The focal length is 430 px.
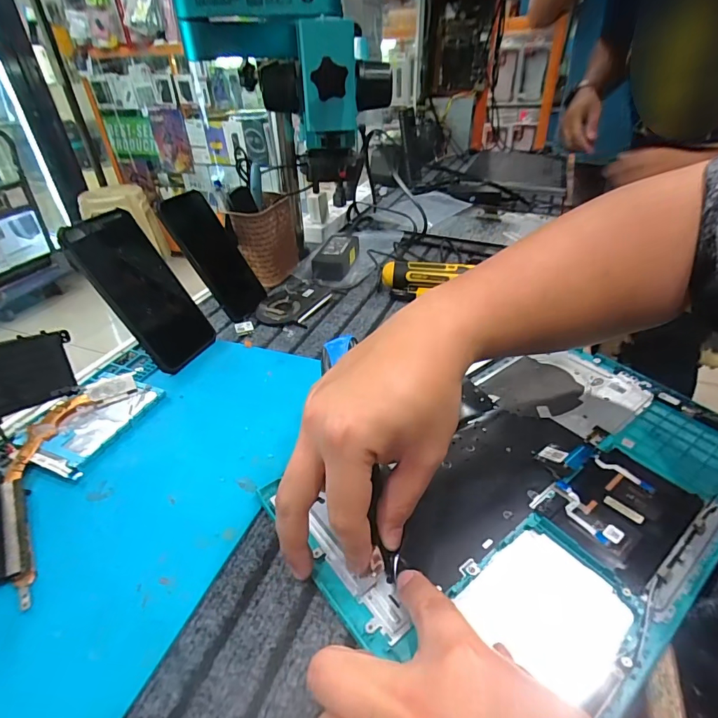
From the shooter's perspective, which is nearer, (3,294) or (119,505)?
(119,505)

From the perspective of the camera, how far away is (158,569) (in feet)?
0.92

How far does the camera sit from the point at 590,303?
0.29 meters

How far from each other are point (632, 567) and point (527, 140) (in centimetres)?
190.3

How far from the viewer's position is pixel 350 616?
250 mm

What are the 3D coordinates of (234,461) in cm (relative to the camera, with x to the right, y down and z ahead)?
(-10.2, 8.4, 35.0)

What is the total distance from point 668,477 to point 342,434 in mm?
271

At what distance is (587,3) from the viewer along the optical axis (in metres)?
1.81

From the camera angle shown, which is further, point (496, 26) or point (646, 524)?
point (496, 26)

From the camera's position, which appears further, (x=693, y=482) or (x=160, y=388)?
(x=160, y=388)

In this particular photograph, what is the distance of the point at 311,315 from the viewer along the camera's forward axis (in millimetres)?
540

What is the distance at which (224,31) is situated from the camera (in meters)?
0.46

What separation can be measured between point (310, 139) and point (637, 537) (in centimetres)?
52.9

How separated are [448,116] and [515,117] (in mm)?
634

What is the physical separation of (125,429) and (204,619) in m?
0.20

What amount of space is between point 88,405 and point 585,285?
0.43m

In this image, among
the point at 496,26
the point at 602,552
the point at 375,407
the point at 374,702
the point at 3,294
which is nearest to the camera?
the point at 374,702

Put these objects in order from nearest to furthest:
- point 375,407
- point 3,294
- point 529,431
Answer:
1. point 375,407
2. point 529,431
3. point 3,294

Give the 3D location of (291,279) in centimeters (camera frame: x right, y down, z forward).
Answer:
(-9.8, -11.5, 61.6)

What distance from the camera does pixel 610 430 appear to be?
1.209 feet

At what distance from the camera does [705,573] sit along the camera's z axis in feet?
0.88

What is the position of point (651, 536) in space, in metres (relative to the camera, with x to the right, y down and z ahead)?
(0.197, 0.120, 0.288)

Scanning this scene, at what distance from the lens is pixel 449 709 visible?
151 mm
